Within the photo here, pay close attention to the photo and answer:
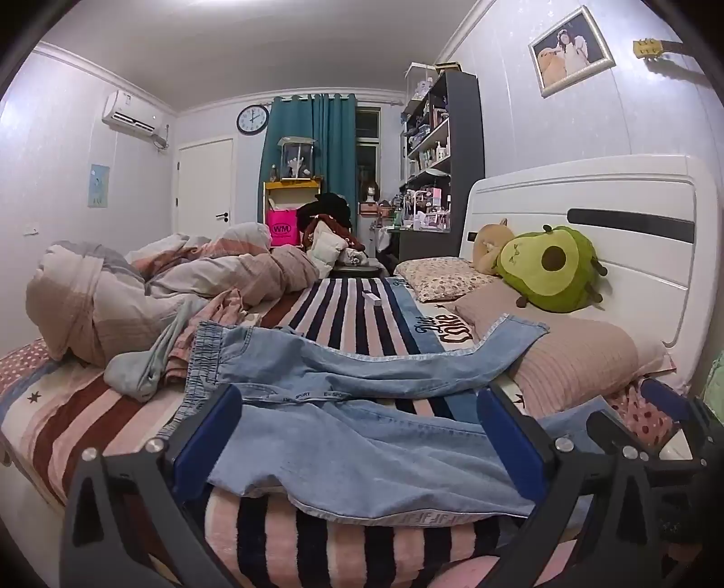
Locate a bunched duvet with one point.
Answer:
(150,290)

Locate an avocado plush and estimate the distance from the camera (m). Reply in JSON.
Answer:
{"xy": [552, 267], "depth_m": 0.679}

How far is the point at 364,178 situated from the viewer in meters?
3.086

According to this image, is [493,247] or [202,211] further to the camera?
[202,211]

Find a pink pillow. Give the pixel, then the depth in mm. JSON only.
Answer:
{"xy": [575, 358], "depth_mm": 400}

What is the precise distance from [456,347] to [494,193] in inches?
40.92

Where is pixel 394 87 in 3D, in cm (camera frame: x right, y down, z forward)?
(42.5, -261.5, 257.7)

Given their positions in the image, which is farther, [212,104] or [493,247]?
[212,104]

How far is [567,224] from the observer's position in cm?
76.6

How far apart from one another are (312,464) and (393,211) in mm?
2983

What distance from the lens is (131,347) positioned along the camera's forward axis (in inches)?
19.00

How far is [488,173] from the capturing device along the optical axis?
154.5 cm

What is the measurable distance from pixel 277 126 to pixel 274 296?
8.824 feet

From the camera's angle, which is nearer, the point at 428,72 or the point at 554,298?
the point at 554,298

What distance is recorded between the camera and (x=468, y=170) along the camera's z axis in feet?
5.139

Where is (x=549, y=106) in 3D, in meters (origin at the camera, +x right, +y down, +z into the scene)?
(0.900, -0.935, 0.822)

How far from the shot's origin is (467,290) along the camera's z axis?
3.578 feet

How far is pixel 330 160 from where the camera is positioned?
2.846m

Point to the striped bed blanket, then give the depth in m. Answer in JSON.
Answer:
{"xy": [344, 312], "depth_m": 0.983}

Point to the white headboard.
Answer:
[634,217]

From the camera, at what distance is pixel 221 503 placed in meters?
0.232

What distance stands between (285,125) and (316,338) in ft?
9.871
